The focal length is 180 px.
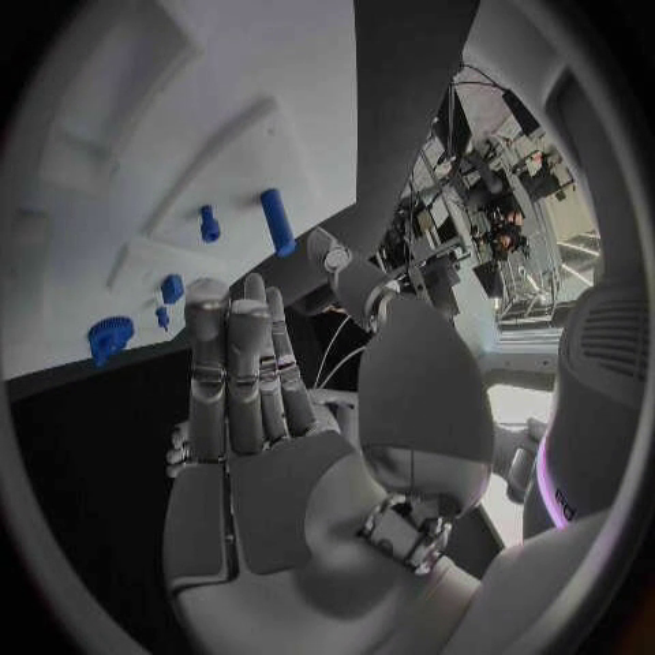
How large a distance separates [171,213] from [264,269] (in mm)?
195

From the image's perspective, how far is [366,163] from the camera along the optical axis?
0.509 feet

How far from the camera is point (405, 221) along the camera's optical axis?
113.0 cm

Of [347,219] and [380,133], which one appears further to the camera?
[347,219]

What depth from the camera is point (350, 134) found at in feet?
0.360

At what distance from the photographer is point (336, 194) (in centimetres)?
18.3

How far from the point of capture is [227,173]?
0.293 feet

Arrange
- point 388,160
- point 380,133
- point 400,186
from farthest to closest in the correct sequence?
point 400,186 > point 388,160 > point 380,133

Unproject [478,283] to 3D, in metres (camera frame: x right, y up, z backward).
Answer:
(2.331, 0.524, -2.136)

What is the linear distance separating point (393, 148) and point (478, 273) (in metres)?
2.897

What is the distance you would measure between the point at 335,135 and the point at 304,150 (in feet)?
0.080

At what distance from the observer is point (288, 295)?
20.78 inches

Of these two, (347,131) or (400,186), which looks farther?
(400,186)

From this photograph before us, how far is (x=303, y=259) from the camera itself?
33.2 cm

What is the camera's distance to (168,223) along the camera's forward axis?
0.091 m

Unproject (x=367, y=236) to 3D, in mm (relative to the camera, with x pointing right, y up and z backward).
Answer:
(100, 159, -380)

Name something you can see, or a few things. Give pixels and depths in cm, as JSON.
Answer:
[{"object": "blue peg", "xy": [279, 223], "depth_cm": 12.5}]

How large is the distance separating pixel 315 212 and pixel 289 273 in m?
0.177
